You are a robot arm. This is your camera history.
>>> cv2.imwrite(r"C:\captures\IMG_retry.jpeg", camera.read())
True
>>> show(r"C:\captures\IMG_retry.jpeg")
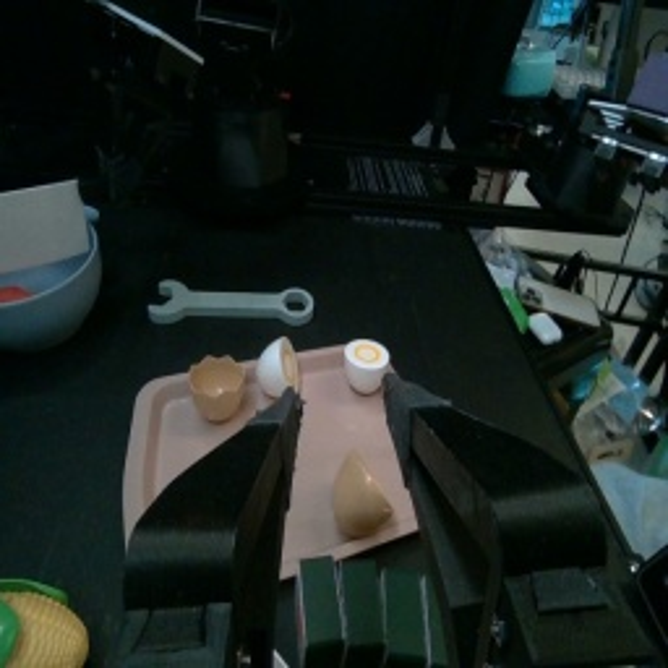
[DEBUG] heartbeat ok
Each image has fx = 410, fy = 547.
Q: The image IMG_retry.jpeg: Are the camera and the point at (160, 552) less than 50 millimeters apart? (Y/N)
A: N.
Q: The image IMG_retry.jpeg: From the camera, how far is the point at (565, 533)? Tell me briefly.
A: Looks like 72 millimeters.
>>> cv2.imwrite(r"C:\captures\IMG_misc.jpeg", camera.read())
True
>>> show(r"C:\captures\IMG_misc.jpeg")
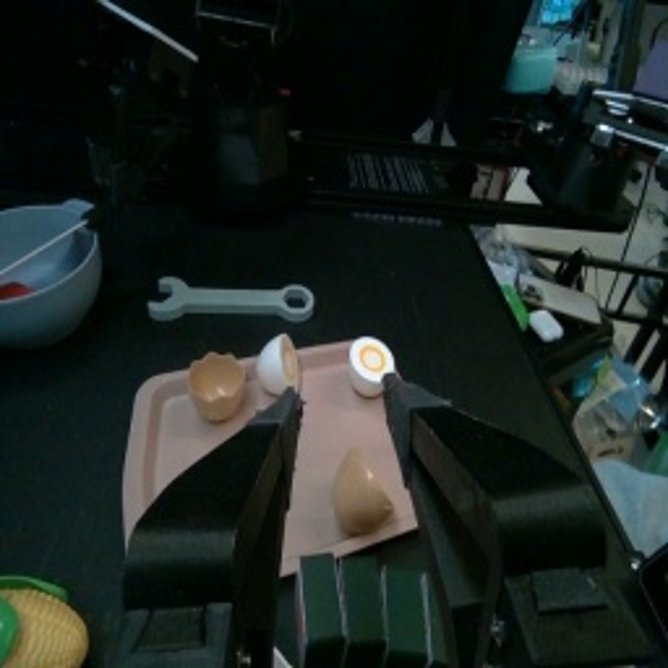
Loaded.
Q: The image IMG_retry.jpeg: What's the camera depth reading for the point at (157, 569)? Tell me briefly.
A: The point at (157, 569) sits about 69 millimeters away.
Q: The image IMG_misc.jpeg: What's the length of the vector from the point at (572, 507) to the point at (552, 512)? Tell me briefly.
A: About 4 millimeters, straight-line.
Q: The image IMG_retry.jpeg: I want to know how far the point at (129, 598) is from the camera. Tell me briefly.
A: It's 68 millimeters away.
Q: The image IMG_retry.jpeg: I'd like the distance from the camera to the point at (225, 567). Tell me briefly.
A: About 69 millimeters from the camera.
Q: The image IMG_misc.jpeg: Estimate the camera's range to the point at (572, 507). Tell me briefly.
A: That's 73 millimeters.
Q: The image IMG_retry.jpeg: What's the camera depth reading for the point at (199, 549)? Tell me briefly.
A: Depth: 70 millimeters.
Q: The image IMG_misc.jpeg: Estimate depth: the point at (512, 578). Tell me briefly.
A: Somewhere near 71 millimeters.
